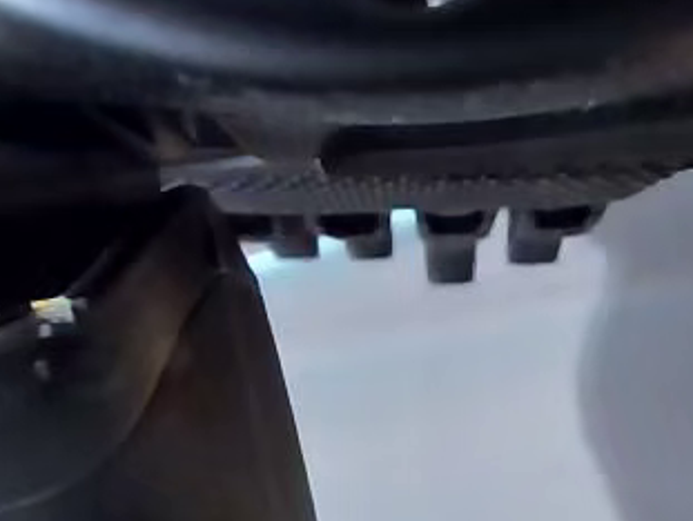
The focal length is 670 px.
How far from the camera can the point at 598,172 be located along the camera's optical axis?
0.080m

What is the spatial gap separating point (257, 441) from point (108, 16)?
0.046 metres

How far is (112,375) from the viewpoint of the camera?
0.062 meters

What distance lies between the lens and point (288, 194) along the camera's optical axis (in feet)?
0.276

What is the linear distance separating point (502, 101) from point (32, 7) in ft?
0.131

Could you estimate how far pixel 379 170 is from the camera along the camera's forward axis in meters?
0.079

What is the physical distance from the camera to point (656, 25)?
5.7 cm

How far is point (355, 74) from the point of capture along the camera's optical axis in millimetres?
58

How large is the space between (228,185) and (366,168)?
0.65 inches

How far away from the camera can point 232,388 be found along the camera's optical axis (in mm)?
74

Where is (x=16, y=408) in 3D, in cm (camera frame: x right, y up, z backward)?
(-2.9, -1.3, -5.8)

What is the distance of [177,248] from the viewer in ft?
0.232

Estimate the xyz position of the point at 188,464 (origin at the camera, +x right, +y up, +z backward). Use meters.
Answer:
(-0.016, -0.021, -0.067)

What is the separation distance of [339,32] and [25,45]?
0.026 metres

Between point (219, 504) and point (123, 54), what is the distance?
1.75 inches

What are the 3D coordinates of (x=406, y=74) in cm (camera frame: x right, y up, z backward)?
(0.5, 1.6, -5.8)

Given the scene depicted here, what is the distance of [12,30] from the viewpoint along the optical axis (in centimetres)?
5.7
